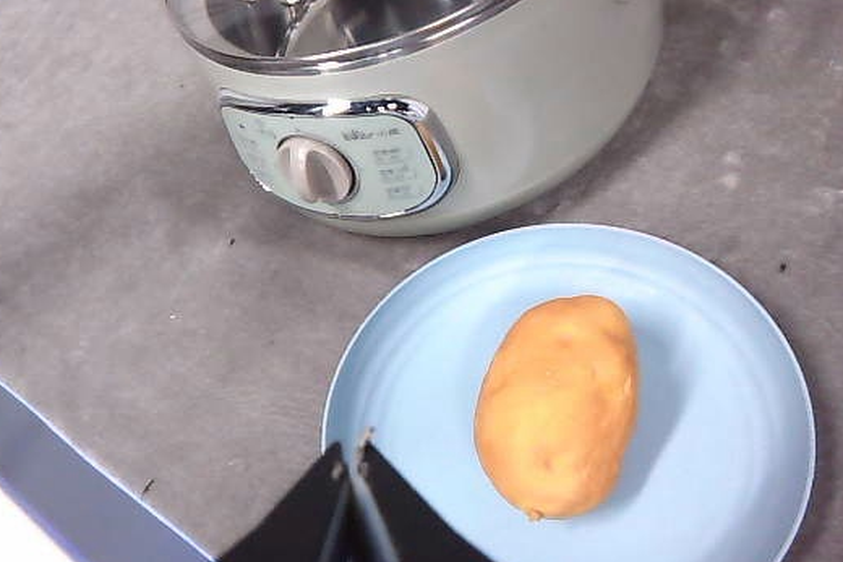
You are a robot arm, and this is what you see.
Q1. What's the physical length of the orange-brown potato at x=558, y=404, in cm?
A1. Estimated 9.0 cm.

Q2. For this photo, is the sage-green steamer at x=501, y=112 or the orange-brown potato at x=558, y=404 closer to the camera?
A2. The orange-brown potato, by the look of it.

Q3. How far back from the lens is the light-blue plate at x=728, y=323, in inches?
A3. Roughly 12.5 in from the viewpoint.

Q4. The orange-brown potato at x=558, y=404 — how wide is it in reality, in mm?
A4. Looks like 63 mm.

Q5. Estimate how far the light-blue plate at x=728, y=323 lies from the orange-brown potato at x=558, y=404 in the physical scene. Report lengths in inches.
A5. Straight line: 3.9 in.

